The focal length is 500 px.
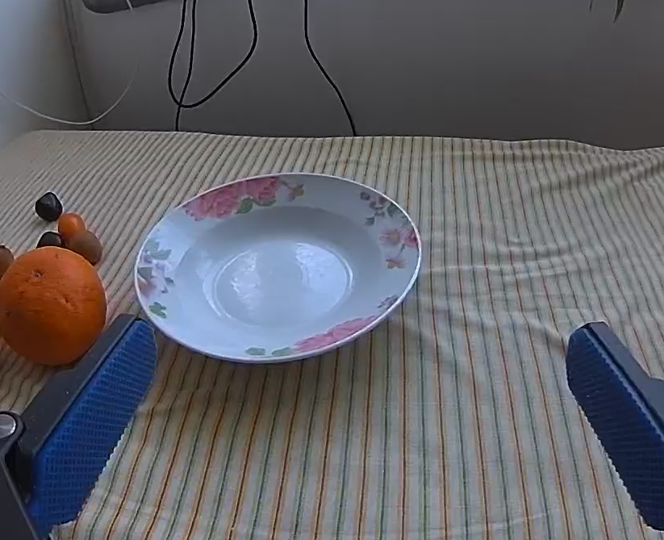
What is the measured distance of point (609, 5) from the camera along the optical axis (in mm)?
460

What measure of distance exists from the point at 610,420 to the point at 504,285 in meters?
0.24

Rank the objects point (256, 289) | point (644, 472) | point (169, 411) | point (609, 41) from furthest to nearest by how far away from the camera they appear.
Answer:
point (609, 41), point (256, 289), point (169, 411), point (644, 472)

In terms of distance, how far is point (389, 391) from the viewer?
260 millimetres

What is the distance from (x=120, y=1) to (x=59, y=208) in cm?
33.9

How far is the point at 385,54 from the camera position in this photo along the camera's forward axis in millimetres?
551

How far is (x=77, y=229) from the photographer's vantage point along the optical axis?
366 mm

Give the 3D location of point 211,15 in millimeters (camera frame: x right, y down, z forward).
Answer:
(-153, -307, 542)

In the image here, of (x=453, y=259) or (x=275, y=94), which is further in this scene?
(x=275, y=94)

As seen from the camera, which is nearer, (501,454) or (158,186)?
(501,454)

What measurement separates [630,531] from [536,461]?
0.06 meters

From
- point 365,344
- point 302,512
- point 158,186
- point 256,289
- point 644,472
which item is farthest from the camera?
point 158,186

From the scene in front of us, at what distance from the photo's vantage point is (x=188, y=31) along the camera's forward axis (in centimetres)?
56.1

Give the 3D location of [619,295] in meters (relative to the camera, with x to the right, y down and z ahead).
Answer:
(0.190, 0.024, 0.293)

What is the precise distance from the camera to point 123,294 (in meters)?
0.33

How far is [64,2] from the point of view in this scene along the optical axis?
0.57 metres

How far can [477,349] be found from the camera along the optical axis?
27.5 cm

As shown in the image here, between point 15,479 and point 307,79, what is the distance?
590 millimetres

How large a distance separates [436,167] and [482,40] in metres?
0.22

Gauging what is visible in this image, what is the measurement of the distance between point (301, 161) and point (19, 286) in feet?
0.91

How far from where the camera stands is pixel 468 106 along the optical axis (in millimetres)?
579

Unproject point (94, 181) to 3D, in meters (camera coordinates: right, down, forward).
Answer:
(-0.233, -0.079, 0.442)
